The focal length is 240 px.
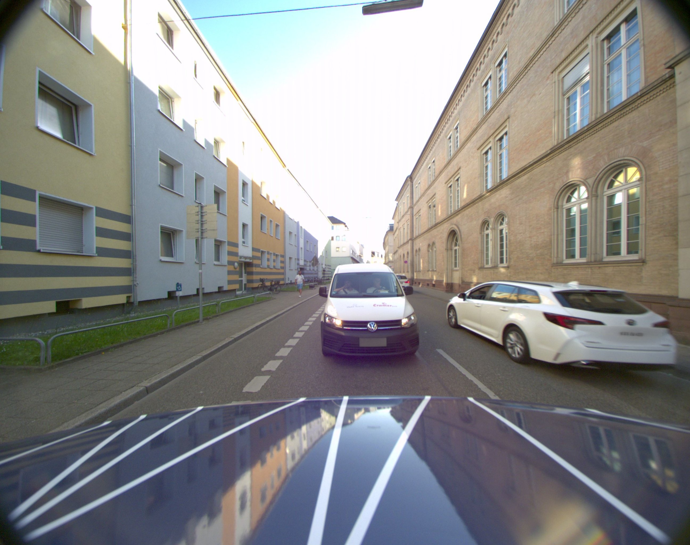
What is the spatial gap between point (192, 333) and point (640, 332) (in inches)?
333

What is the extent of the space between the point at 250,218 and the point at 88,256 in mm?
10500

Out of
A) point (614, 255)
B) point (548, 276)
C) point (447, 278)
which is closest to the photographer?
point (614, 255)

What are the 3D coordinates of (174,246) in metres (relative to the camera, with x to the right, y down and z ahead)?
(-7.16, -1.18, 10.09)

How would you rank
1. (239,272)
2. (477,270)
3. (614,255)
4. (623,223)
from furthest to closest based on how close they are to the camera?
(239,272) > (477,270) > (614,255) > (623,223)

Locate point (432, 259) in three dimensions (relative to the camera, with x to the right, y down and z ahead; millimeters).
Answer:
(8308, -1495, 23294)

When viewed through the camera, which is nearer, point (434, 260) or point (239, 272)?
point (239, 272)

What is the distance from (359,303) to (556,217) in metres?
8.58

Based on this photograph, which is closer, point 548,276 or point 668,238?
point 668,238

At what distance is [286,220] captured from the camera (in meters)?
24.4

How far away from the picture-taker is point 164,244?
10.1m

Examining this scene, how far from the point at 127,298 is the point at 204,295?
4133 mm

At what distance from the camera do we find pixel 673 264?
542 cm

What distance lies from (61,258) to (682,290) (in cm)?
1390

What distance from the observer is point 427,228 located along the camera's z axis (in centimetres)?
2488

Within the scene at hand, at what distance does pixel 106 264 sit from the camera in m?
7.04

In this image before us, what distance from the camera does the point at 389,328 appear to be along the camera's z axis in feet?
12.7

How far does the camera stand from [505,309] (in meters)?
4.70

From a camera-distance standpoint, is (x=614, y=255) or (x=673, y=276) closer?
(x=673, y=276)

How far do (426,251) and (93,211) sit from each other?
2420 cm

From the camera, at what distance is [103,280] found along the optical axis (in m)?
6.95

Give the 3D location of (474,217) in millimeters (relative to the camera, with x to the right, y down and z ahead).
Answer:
(7805, -3506, 14744)

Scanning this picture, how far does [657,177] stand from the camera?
570 centimetres
